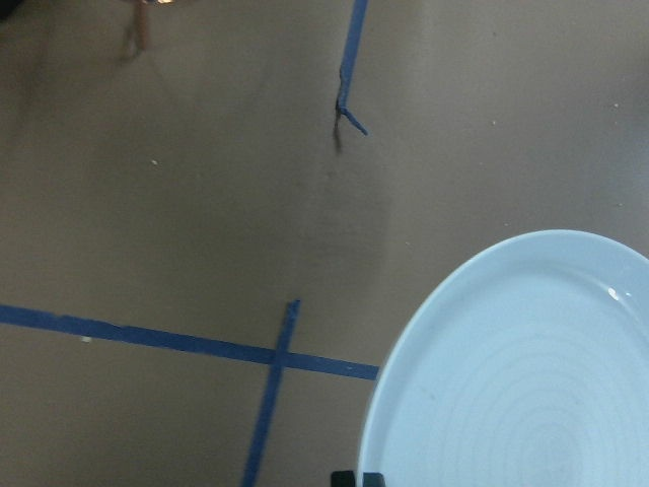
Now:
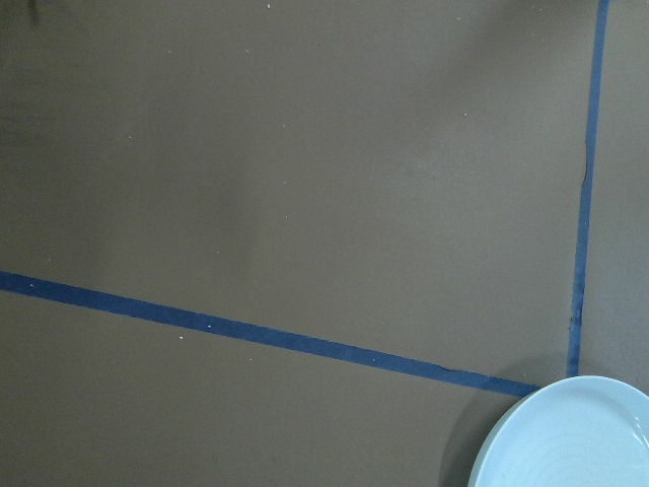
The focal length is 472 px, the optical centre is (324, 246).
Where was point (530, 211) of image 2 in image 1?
out of view
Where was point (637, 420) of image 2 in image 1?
out of view
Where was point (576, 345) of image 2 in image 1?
out of view
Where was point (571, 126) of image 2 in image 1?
out of view
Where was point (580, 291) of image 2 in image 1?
out of view
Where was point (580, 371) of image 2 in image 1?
out of view
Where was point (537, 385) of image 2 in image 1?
out of view
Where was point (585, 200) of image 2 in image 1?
out of view
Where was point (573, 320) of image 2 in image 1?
out of view
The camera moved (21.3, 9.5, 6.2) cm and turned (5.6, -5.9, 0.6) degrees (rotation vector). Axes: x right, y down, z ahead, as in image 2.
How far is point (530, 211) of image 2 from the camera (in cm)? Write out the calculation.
In image 1: out of view, so can't triangulate
Estimated depth: about 34.4 cm
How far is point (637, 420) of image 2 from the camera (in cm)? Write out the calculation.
In image 1: out of view, so can't triangulate
Estimated depth: about 33.3 cm
